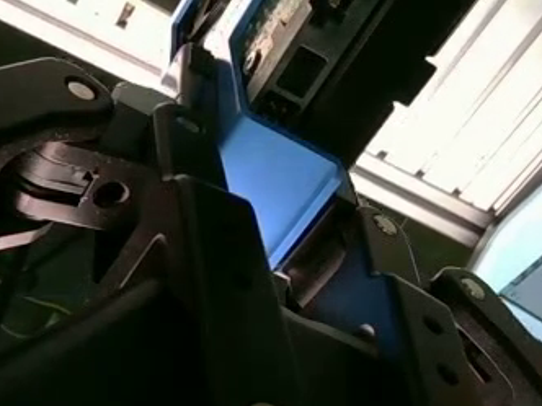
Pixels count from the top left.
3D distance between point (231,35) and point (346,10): 4.3 cm
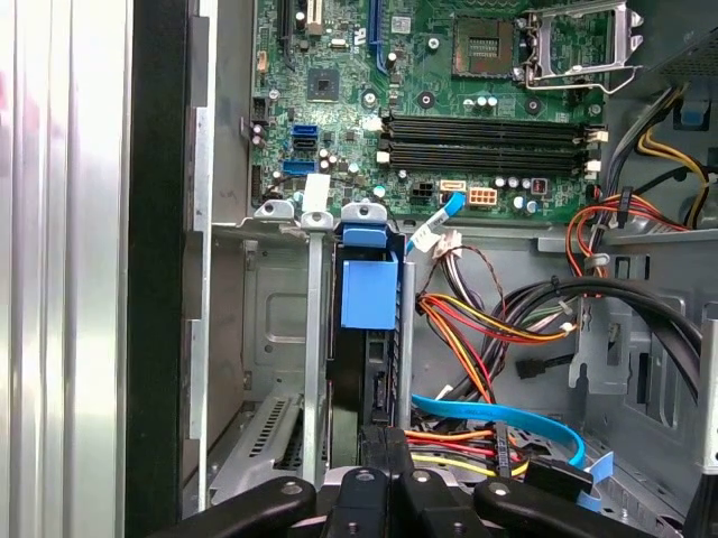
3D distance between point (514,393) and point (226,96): 28.2 cm
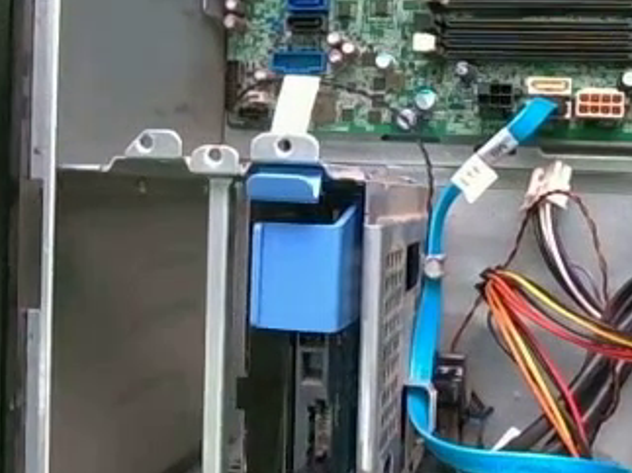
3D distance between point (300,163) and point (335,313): 3.7 cm
